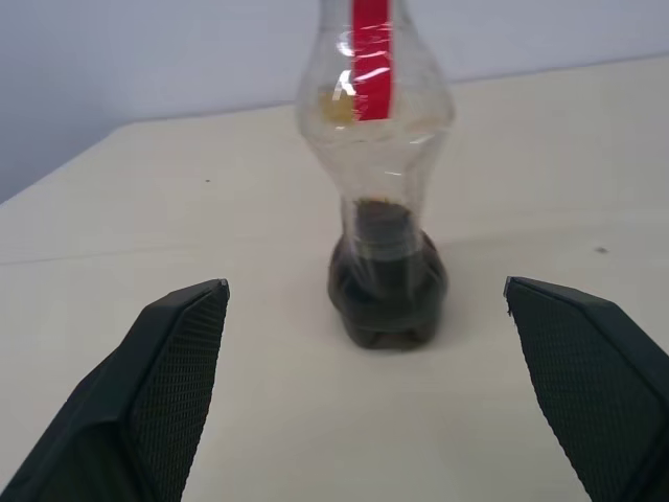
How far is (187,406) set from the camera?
0.244 ft

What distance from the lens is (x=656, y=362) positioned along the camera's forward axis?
0.203 ft

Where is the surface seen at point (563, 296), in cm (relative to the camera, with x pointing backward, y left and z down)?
(-8.0, -4.5, 0.8)

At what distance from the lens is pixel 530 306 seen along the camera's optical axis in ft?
0.302

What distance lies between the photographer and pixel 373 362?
0.214m

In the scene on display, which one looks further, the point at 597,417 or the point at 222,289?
the point at 222,289

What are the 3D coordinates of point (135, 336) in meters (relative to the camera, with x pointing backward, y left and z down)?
(-0.068, 0.033, 0.014)

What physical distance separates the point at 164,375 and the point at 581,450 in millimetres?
74

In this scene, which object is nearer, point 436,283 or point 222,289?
point 222,289

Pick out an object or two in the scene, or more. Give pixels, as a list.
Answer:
- little dark drink (388, 287)

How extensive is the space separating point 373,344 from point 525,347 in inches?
5.03

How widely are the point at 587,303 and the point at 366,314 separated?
0.131m

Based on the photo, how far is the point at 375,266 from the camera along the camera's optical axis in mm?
190

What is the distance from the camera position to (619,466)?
0.212 ft

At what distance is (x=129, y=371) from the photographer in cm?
6.1

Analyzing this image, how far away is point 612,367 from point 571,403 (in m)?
0.014

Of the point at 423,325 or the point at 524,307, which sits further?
the point at 423,325

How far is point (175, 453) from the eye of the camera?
69mm
